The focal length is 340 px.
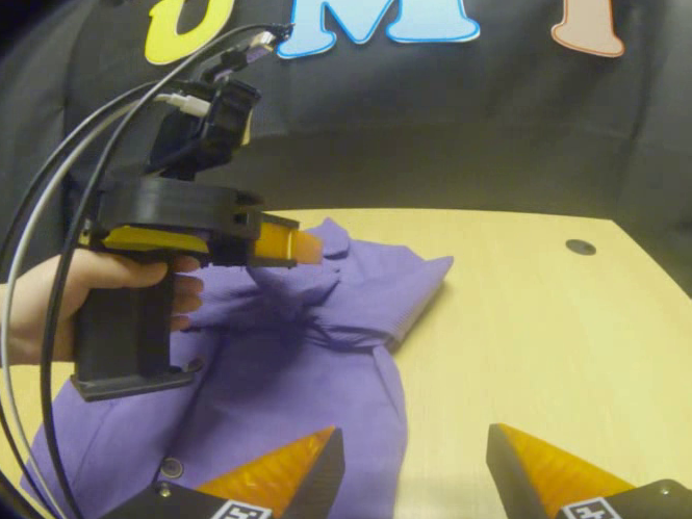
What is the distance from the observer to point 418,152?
0.545 metres

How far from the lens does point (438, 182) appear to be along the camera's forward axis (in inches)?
22.45

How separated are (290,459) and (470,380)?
19.5 cm

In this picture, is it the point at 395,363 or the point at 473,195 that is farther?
the point at 473,195

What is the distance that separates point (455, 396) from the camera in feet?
0.788

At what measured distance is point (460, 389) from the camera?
24.6 centimetres

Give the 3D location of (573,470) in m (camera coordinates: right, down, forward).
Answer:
(0.075, 0.084, 0.073)

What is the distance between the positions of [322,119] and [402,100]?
0.144m

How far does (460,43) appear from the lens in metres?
0.409

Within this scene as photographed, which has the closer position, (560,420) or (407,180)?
(560,420)

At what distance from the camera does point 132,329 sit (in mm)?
166

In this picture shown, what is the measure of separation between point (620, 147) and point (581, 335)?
449 mm

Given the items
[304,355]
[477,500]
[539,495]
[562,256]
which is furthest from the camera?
[562,256]

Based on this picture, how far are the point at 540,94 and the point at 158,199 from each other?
0.568 meters

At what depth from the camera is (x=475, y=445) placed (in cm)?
19.5

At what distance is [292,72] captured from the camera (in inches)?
20.26

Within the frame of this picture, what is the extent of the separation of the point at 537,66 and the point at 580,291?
16.67 inches

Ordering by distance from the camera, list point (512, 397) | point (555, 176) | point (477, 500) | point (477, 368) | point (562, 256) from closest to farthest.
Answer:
point (477, 500)
point (512, 397)
point (477, 368)
point (562, 256)
point (555, 176)

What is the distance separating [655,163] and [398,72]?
1.654 feet

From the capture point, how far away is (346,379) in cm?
26.8

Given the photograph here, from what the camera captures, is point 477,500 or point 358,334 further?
point 358,334

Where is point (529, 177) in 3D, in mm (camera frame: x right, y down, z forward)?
(318, -177, 520)

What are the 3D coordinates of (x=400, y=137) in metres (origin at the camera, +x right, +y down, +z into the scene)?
(0.083, -0.239, 0.538)
